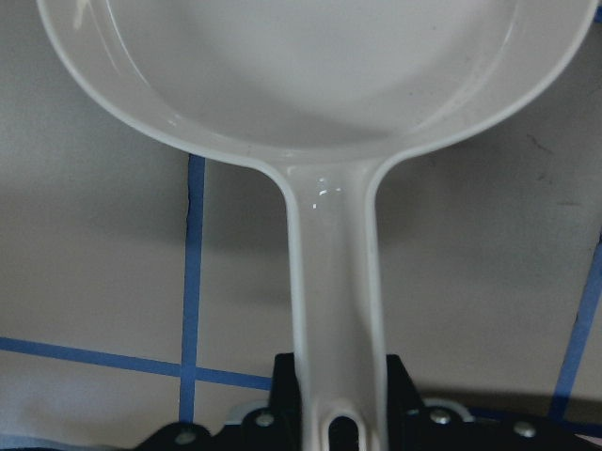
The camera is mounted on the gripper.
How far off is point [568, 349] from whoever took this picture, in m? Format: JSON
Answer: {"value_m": 0.263}
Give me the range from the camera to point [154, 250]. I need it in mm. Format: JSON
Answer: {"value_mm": 270}
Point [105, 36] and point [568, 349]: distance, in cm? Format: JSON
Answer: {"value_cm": 29.9}
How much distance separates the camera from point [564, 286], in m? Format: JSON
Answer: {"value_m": 0.255}
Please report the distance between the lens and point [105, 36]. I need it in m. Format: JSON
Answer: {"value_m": 0.182}
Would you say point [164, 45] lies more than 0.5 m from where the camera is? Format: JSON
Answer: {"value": false}
